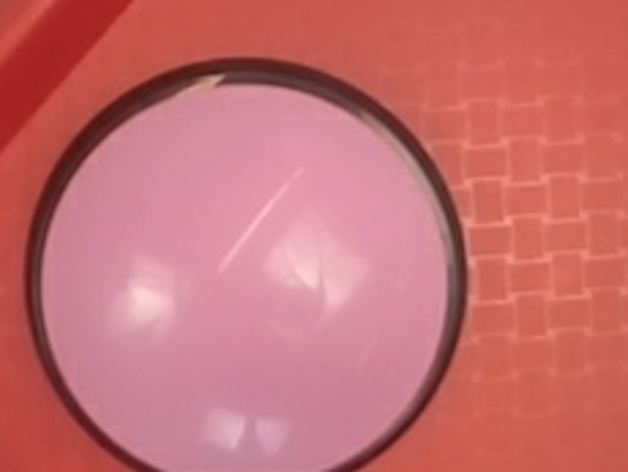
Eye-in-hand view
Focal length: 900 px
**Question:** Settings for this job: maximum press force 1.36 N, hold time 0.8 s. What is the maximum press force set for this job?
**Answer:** The maximum press force is 1.36 N.

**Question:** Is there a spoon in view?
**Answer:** No, there is no spoon in view.

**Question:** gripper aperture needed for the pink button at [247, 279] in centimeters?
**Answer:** 7.4 centimeters.

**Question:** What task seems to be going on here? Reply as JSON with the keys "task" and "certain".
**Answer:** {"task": "possibly approaching or pressing a round, button-like object", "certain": false}

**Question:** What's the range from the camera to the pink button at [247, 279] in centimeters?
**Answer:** 15.1 centimeters.

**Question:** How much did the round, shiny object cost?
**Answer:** I can't tell its price from the photo.

